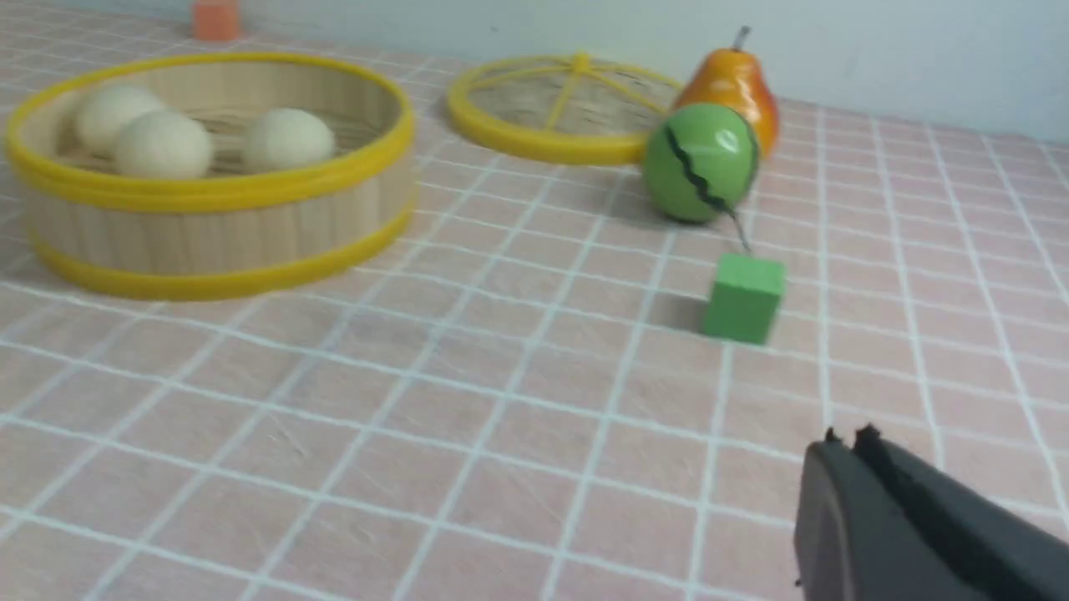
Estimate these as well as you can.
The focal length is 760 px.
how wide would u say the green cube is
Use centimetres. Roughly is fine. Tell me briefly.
Side to side, the width of the green cube is about 3 centimeters.
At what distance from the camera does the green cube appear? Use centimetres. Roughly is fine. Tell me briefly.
The range from the camera to the green cube is 38 centimeters.
